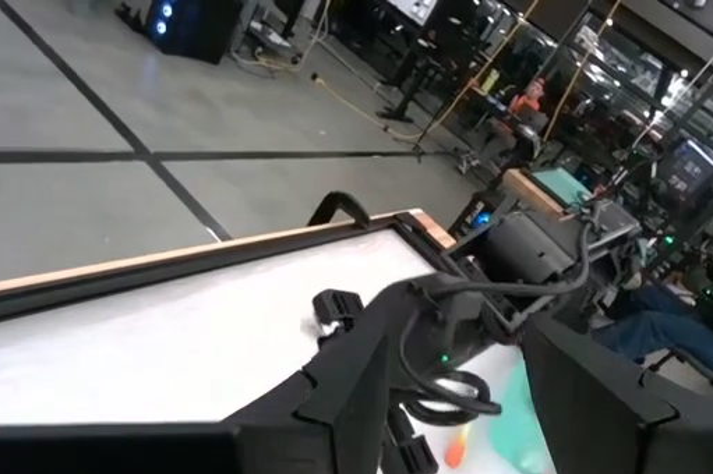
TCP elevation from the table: 33.8 centimeters
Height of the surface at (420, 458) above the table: 13.1 centimeters
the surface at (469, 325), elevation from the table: 25.1 centimeters
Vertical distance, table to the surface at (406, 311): 23.9 centimeters
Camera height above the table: 39.5 centimeters
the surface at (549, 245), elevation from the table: 30.8 centimeters
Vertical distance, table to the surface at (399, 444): 12.3 centimeters
